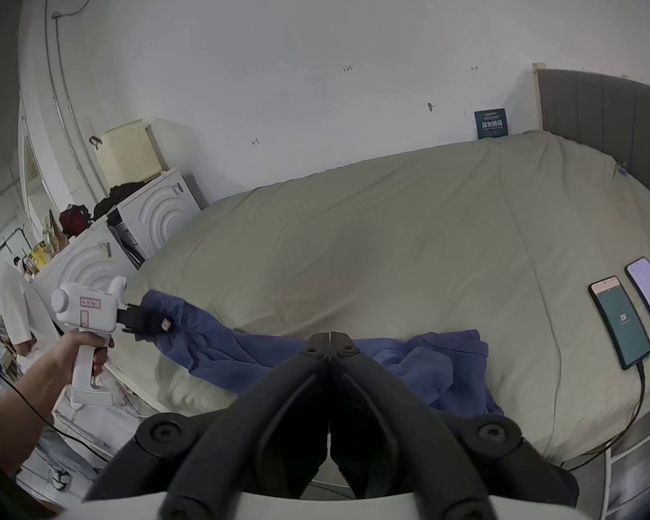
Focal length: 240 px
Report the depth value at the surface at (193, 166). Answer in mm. about 1460 mm
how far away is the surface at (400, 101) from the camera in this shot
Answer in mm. about 926 mm
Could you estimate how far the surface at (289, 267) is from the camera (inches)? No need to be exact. about 22 in
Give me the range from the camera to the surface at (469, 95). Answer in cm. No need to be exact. about 80 cm
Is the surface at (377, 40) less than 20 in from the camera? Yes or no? no
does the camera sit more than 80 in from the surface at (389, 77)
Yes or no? no
